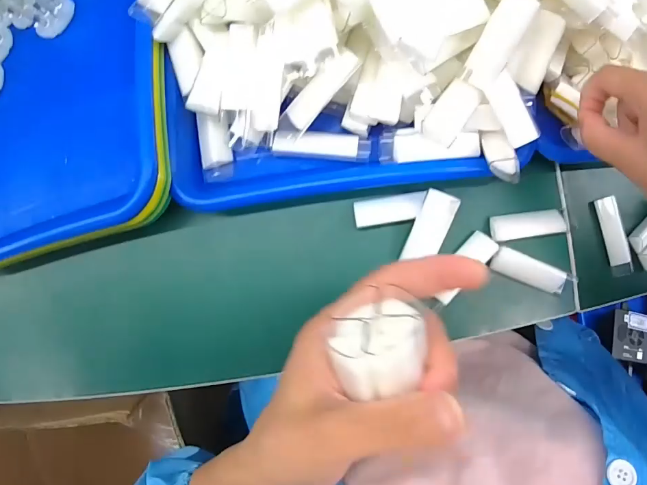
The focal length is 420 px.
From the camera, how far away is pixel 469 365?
314 millimetres

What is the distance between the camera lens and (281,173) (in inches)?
10.92

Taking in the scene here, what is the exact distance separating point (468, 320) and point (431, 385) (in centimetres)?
14.2

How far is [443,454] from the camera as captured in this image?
8.07 inches

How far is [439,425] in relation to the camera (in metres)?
0.13

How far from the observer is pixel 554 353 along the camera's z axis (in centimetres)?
34.1

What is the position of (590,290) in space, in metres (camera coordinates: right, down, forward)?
(0.207, 0.035, 0.279)

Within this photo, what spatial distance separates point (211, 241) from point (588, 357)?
0.38m

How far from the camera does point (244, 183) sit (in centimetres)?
27.4

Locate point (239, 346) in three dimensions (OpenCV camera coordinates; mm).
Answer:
(-61, 73, 291)

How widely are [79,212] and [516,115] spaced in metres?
0.28

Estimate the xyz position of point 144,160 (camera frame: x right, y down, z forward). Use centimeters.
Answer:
(-10.9, -5.0, 23.6)

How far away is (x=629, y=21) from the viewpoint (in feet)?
0.56

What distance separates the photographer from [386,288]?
16.4 centimetres

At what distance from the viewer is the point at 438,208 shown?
0.837 feet

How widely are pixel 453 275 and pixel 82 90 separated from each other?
28.0 cm
